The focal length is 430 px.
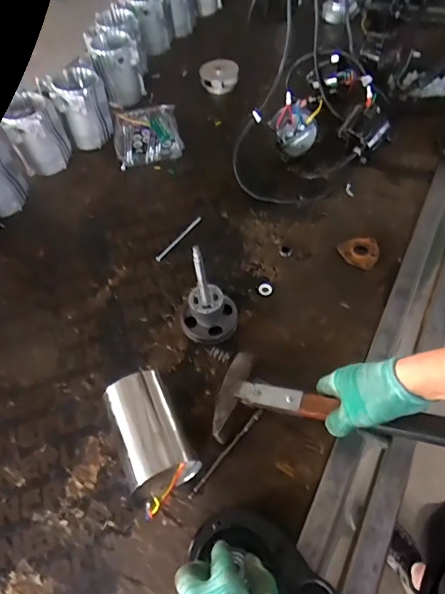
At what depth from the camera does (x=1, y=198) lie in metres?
0.829

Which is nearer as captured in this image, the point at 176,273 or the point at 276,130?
the point at 176,273

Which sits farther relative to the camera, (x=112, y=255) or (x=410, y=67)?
(x=410, y=67)

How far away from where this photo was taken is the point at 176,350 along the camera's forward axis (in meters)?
0.673

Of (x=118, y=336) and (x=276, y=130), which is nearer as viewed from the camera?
(x=118, y=336)

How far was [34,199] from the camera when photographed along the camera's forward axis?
89.3 centimetres

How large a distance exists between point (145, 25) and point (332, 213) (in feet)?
2.501

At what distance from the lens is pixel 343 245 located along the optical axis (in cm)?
75.3

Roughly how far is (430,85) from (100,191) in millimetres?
749

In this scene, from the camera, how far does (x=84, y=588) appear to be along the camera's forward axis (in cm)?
50.6

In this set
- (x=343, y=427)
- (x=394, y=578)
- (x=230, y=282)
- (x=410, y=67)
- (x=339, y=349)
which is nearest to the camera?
(x=343, y=427)

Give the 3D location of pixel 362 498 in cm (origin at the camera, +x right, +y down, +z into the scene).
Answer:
(38.9, 55.8, 118.6)

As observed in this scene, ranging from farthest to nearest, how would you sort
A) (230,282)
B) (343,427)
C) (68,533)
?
(230,282)
(68,533)
(343,427)

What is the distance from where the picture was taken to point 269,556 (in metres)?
0.479

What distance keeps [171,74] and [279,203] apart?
536 mm

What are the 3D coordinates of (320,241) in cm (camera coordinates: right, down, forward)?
(17.3, -9.7, 75.8)

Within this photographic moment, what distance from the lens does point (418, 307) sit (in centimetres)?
147.8

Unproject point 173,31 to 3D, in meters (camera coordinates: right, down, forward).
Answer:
(-0.135, -0.729, 1.179)

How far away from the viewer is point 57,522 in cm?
54.7

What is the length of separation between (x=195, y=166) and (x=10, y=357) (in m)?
0.528

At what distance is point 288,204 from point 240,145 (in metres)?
0.159

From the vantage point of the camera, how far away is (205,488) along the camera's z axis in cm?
55.5

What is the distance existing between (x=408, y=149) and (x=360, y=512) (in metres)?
0.941
